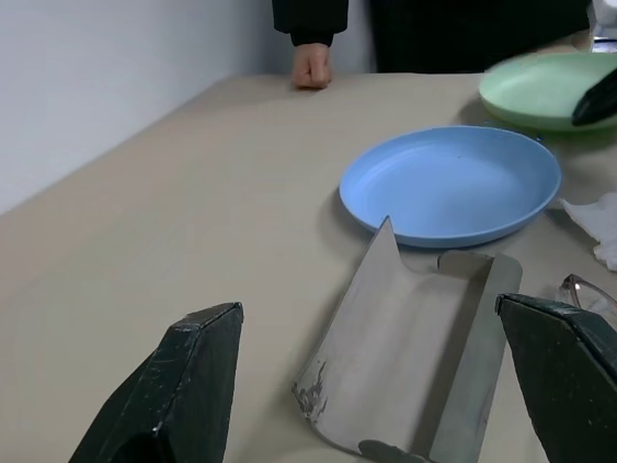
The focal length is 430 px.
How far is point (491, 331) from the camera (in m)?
0.25
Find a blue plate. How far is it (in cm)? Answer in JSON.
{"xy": [449, 184], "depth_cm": 39.8}
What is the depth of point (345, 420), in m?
0.24
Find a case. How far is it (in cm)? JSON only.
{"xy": [410, 380], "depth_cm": 25.2}
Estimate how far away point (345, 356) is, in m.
0.25
